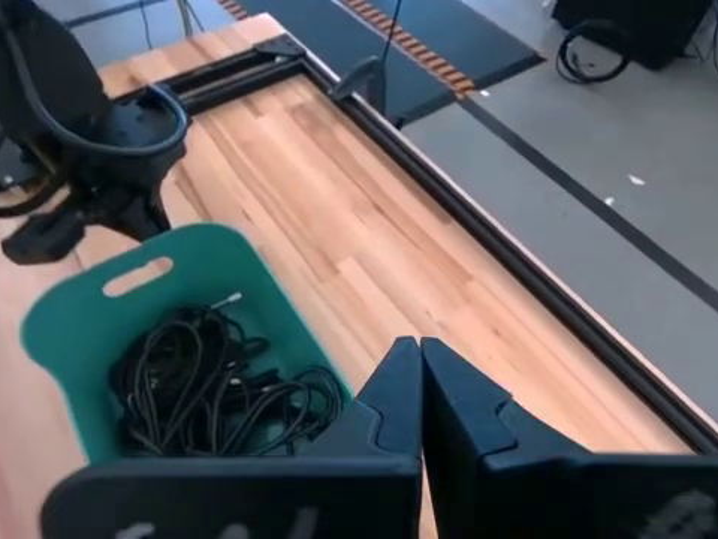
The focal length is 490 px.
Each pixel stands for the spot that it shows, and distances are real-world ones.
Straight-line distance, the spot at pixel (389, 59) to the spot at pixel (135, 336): 2.094 meters.
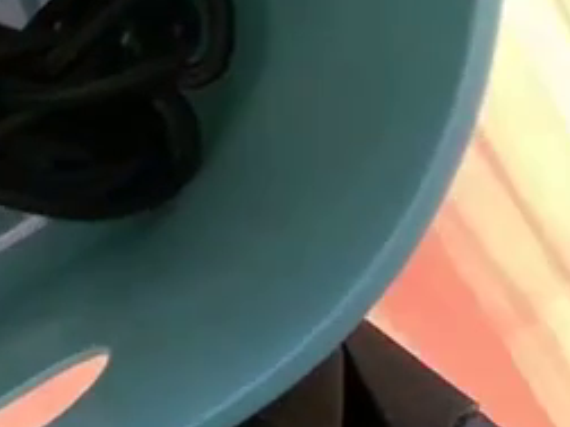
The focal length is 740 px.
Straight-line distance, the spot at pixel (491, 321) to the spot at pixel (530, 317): 0.011 meters.
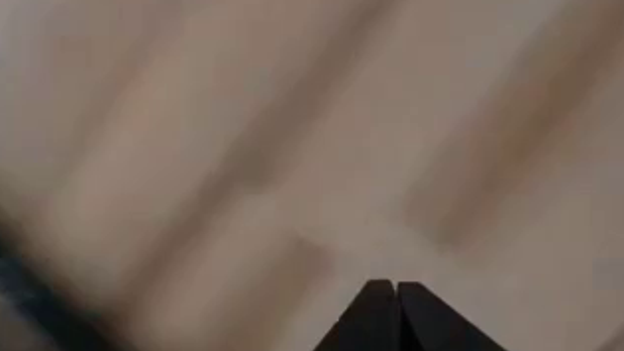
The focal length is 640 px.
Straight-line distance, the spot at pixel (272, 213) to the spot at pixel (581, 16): 0.140 meters.
